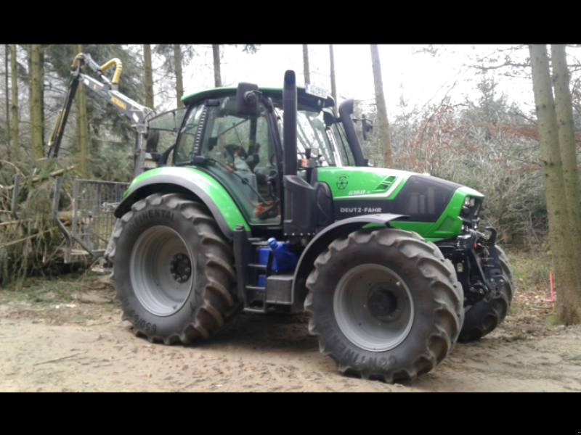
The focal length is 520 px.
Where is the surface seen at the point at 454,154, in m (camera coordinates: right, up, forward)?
(4.70, 1.80, 15.02)

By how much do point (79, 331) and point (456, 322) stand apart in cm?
418

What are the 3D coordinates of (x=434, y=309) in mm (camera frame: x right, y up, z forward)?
(1141, -727, 4141)

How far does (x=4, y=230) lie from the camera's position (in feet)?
27.1

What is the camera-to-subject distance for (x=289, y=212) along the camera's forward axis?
208 inches

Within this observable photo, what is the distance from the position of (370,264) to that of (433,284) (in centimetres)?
60

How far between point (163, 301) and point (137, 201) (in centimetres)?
127

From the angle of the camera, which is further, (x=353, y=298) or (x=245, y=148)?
(x=245, y=148)

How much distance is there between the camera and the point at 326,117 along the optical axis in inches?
245

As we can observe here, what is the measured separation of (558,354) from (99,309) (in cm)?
576

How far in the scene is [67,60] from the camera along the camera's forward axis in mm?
15656

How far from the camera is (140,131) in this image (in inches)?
285

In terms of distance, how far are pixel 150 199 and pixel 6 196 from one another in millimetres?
4128

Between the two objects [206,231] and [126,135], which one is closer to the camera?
[206,231]

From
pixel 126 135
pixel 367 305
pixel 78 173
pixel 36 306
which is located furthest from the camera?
pixel 126 135

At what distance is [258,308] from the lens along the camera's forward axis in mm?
5312

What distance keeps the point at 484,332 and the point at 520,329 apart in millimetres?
1064

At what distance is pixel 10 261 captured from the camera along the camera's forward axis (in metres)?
8.29

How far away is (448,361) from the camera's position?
5.12m

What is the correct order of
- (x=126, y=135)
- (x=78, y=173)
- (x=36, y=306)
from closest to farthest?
(x=36, y=306) → (x=78, y=173) → (x=126, y=135)

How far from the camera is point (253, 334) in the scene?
20.6 feet

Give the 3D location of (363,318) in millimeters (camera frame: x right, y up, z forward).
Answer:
(667, -926, 4781)

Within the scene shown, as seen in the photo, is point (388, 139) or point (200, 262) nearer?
point (200, 262)
